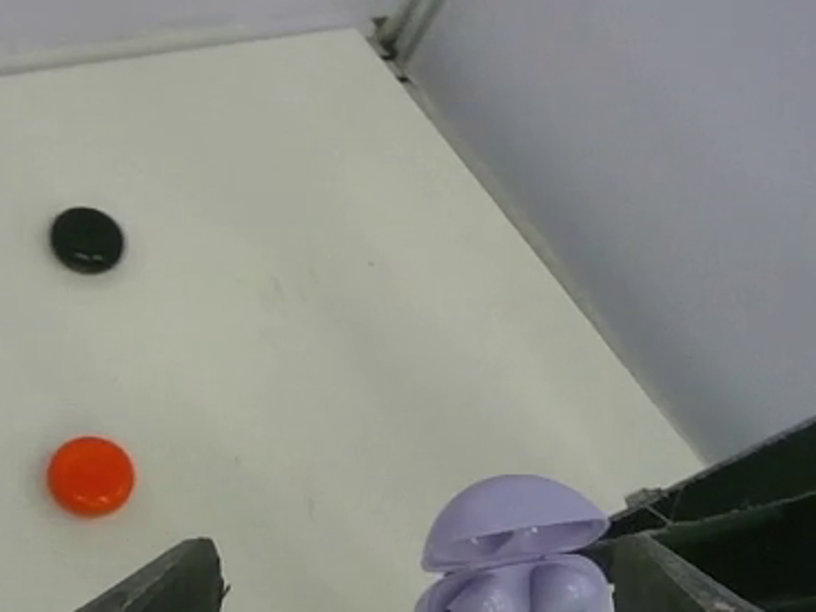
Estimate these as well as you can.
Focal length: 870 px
the lavender charging case at <513, 593> depth (from camera) (cm) ... 21
the lavender charging case at <513, 593> left/right of gripper ... right
